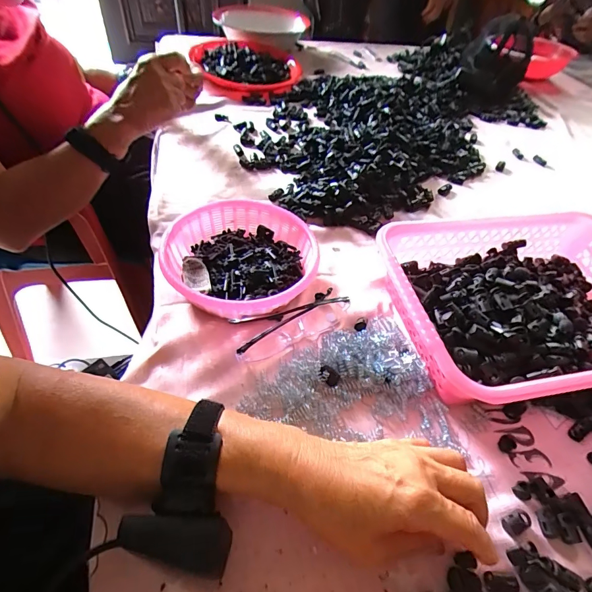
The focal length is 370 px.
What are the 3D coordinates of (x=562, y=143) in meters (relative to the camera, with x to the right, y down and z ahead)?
(0.563, -0.322, 0.778)

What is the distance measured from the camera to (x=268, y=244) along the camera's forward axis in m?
0.458

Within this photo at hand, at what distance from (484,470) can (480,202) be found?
43.2 centimetres

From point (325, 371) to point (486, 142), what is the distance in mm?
653

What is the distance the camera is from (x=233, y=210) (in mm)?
456

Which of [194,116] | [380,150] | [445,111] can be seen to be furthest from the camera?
[445,111]

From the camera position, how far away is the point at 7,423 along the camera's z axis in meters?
0.253

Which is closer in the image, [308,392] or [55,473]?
[55,473]

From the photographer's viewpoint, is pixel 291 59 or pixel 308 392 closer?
pixel 308 392

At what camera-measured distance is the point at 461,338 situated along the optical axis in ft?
1.144

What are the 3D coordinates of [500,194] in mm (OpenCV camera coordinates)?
(341, -170, 614)

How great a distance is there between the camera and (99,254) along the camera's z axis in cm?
64.7

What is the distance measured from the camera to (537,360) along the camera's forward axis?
1.089 ft

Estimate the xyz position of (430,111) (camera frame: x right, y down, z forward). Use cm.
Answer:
(28.5, -39.3, 78.3)

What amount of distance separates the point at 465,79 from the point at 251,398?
3.084ft

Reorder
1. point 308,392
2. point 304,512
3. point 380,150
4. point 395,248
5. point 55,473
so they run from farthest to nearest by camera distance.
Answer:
point 380,150, point 395,248, point 308,392, point 55,473, point 304,512

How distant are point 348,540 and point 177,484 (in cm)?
11.5

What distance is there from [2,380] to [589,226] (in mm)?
624

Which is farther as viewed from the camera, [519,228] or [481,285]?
[519,228]

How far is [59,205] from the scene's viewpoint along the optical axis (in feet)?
1.659

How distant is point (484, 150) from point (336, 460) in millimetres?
694

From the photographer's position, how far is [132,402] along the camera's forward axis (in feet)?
0.886

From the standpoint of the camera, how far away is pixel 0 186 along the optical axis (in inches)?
18.72
